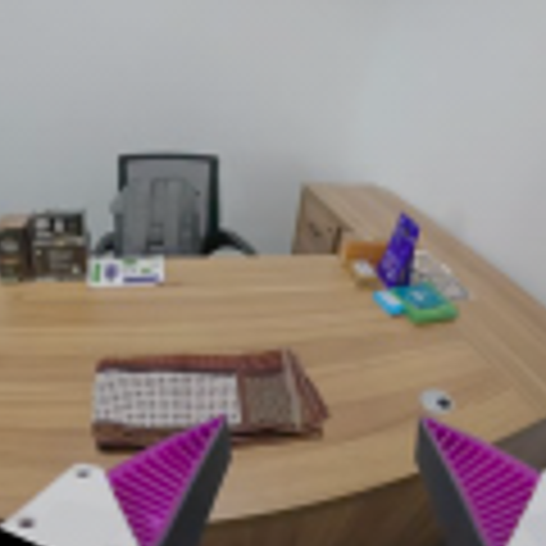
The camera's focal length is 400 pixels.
**What's the extra depth of the purple bag at 398,243 beyond the spot at 370,366, in meters?**
roughly 0.27 meters

**What's the extra depth of the spot at 252,143 beyond the dark office chair at 170,207, in meters?**
roughly 0.65 meters

**What's the extra depth of the spot at 443,88 beyond the wooden desk at 343,402, in meters?**
roughly 0.87 meters

